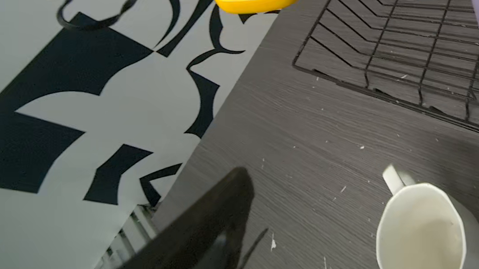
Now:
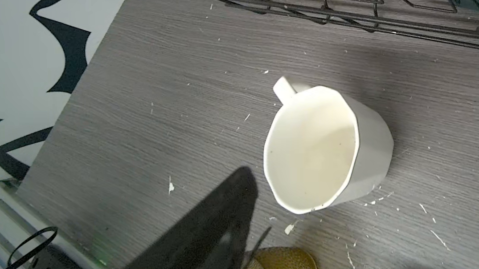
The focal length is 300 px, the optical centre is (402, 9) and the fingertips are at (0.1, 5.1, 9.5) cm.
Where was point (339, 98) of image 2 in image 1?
[445, 198]
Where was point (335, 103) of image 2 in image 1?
[435, 199]
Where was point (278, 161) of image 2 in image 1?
[386, 250]
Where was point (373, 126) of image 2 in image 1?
[472, 230]
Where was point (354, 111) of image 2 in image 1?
[461, 216]
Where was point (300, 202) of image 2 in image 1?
out of view
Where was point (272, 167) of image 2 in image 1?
[382, 255]
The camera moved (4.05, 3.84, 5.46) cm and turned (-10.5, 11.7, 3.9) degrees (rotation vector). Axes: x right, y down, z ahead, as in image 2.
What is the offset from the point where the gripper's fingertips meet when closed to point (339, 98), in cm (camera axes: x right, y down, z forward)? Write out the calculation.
Same point in image 1: (445, 198)
Lens distortion: small
With the camera's turn undone = (445, 198) rotated by (10.5, -11.7, -3.9) degrees = (392, 126)
Disparity in x = 392 - 339 = 53 px
Pixels from centre = 392 - 402 = -10 px
Depth = (focal length · move right - pixels from centre · move ahead) / disparity = (300 · 4.05 - (-10) · 5.46) / 53 = (1215 - (-54.6)) / 53 = 1269.6 / 53 = 24.0 cm
Right of the camera ≈ -5.0 cm
Down from the camera ≈ 6.6 cm
Offset = (right, down, depth) - fingertips = (-5.0, 6.6, 24.0) - (0.1, 5.1, 9.5) = (-5.1, 1.5, 14.5) cm
Between the fingers? no
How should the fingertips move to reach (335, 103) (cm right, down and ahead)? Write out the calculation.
Same point in image 1: (435, 199)
Lens distortion: small
With the camera's turn undone = (435, 199) rotated by (10.5, -11.7, -3.9) degrees = (383, 128)
Disparity in x = 383 - 335 = 48 px
Pixels from centre = 383 - 402 = -19 px
Depth = (focal length · move right - pixels from centre · move ahead) / disparity = (300 · 4.05 - (-19) · 5.46) / 48 = (1215 - (-103.74)) / 48 = 1318.74 / 48 = 27.5 cm
Right of the camera ≈ -6.2 cm
Down from the camera ≈ 8.0 cm
Offset = (right, down, depth) - fingertips = (-6.2, 8.0, 27.5) - (0.1, 5.1, 9.5) = (-6.3, 2.9, 18.0) cm
Between the fingers? no
